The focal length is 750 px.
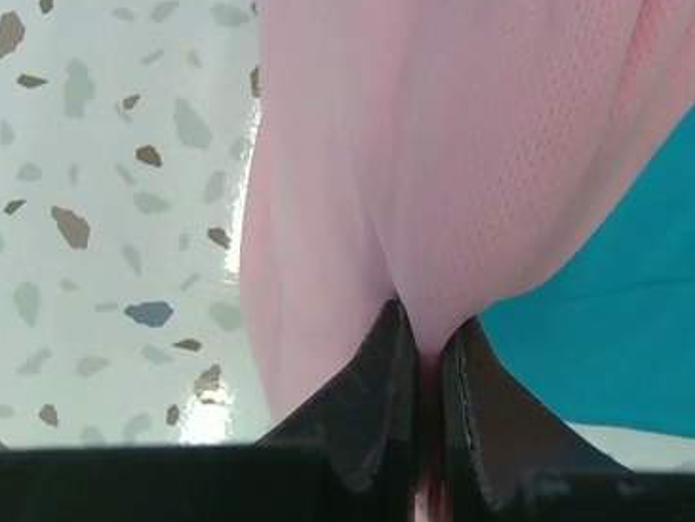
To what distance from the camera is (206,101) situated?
34.9cm

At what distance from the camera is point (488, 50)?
117 millimetres

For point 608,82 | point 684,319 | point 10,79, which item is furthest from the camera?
point 10,79

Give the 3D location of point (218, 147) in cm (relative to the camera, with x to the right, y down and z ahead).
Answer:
(-5.9, -5.2, 35.2)

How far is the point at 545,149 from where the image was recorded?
11.7 centimetres

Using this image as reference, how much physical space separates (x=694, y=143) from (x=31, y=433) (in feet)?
1.113

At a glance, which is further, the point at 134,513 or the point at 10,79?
the point at 10,79

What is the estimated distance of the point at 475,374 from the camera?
0.103 metres

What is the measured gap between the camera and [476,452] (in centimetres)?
7.6

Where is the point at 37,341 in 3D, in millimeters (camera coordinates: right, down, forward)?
(-144, 38, 371)

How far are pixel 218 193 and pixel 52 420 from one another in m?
0.136

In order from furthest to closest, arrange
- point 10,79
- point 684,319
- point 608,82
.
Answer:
point 10,79 → point 684,319 → point 608,82

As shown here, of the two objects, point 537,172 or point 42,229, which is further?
point 42,229

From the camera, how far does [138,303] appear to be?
1.202 feet

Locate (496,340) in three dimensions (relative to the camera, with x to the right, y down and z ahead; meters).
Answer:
(0.068, 0.036, 0.337)

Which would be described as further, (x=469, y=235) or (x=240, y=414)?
(x=240, y=414)

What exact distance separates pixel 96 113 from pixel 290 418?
295 millimetres

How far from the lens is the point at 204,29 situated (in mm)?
344

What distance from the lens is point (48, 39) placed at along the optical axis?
1.140ft

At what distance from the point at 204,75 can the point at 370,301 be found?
0.229m

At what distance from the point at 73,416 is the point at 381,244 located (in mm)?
284

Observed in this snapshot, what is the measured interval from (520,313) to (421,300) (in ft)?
0.708

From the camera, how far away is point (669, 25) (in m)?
0.113
